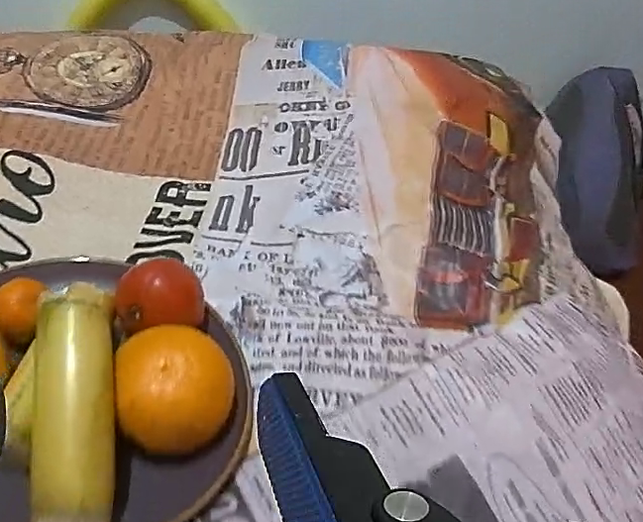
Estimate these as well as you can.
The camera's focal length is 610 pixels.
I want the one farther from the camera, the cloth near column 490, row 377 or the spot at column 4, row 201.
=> The spot at column 4, row 201.
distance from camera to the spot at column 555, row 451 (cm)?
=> 31.5 centimeters.
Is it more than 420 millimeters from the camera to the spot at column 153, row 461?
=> No.
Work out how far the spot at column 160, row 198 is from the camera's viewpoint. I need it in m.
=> 0.470 meters.
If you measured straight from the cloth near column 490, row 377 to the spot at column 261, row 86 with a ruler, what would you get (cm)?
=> 35.6 centimeters.
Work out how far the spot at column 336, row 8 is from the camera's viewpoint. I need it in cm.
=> 128.5 centimeters.
